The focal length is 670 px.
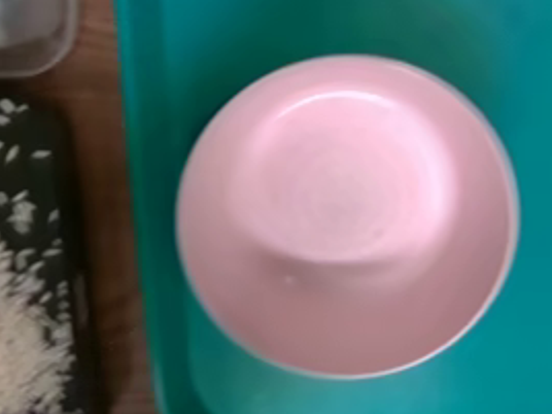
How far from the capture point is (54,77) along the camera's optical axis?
28.1cm

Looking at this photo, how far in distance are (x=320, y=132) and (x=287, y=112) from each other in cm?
1.6

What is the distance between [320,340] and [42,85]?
0.156 meters

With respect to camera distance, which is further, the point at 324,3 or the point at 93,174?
the point at 93,174

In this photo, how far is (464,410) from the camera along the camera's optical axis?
0.305 m

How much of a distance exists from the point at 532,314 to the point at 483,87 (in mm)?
102

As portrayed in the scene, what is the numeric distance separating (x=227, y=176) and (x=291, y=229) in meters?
0.038

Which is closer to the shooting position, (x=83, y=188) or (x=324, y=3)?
(x=324, y=3)

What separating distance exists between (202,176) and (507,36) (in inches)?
5.11

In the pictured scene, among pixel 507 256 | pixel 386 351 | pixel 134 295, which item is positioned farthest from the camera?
pixel 134 295

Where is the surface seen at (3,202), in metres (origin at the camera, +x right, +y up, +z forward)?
(-0.119, 0.002, 0.294)

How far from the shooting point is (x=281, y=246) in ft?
0.939

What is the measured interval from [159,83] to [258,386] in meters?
0.143

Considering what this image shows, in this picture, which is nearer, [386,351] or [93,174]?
[386,351]

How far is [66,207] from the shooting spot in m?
0.287

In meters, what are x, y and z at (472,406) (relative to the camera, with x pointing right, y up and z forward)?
(0.091, -0.093, 0.304)

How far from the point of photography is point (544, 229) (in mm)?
279

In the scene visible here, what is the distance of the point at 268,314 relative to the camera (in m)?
0.267

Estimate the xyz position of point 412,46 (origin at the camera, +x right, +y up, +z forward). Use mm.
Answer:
(54, 63, 265)

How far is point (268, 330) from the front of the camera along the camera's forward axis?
261mm

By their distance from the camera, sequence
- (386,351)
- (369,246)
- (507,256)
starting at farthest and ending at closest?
(369,246) → (386,351) → (507,256)

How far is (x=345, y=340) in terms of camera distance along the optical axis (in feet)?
0.864

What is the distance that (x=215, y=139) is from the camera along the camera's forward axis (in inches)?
9.48
